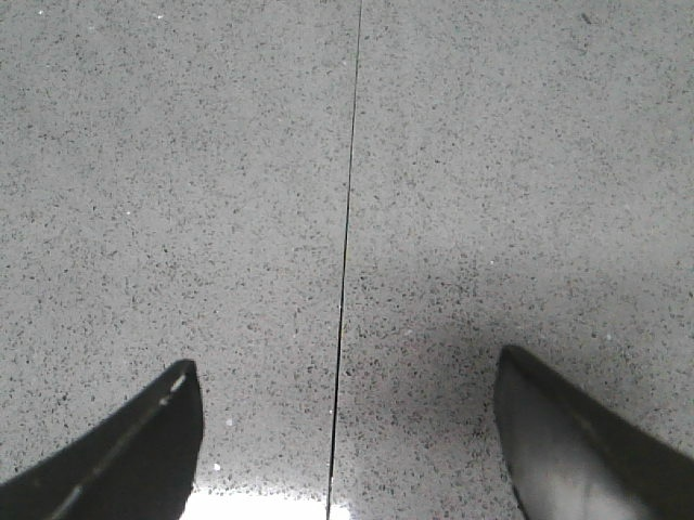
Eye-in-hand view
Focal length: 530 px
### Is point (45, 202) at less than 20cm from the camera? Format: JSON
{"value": false}

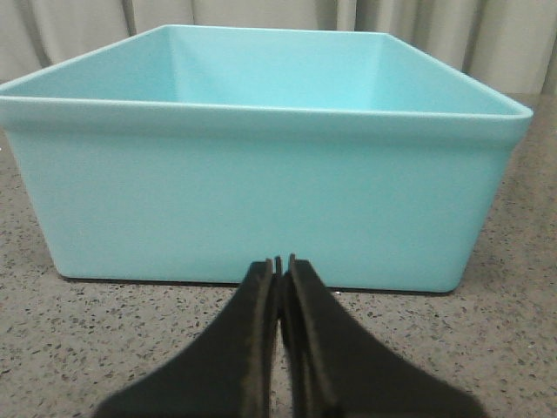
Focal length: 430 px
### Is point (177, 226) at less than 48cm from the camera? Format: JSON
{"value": true}

